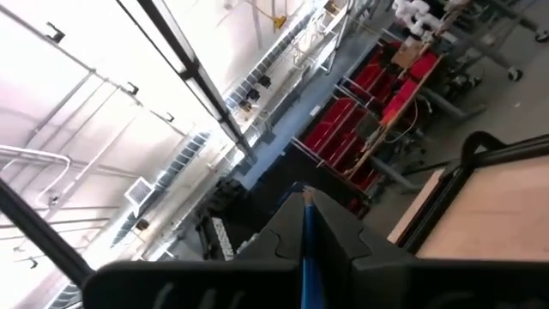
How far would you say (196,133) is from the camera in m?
4.077

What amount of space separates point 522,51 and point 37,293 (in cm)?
643.1

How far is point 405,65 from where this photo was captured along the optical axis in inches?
131.63

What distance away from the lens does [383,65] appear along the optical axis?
4.124 m

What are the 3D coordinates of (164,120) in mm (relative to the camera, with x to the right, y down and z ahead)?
(-1412, -446, 3504)

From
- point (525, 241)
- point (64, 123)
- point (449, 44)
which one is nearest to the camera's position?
point (525, 241)

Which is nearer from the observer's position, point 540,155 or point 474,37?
point 540,155

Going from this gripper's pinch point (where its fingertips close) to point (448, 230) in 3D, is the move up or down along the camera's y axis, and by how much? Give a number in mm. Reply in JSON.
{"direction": "down", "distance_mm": 123}

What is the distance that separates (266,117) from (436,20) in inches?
110.43

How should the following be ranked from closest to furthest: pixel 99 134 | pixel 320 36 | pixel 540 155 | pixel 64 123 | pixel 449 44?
pixel 540 155 → pixel 64 123 → pixel 99 134 → pixel 449 44 → pixel 320 36

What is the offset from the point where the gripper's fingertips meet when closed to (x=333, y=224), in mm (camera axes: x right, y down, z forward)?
(5, 0, -34)

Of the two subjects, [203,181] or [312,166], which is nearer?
[312,166]

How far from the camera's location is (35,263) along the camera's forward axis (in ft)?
10.693

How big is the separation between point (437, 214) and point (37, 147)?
9.739 feet

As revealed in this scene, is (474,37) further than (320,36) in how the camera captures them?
No

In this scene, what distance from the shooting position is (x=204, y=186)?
4.844 m

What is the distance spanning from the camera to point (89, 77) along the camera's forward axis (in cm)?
231.3

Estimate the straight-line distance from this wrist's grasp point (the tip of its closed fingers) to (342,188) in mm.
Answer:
4066

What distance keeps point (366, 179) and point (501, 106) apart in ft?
5.769

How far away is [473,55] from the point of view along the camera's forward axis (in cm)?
308.4

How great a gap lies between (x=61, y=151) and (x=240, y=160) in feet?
9.066

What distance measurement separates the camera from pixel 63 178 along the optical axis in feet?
8.979

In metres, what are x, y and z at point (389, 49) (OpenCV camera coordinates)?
(1.656, -1.554, 4.022)

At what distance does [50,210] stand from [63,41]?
5.414 ft

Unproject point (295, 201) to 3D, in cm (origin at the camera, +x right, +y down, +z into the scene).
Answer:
(0.7, 1.5, 9.4)

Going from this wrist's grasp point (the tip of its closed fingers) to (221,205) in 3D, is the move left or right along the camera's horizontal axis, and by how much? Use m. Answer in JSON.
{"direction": "left", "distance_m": 0.108}

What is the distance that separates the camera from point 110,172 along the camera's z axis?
10.590 ft
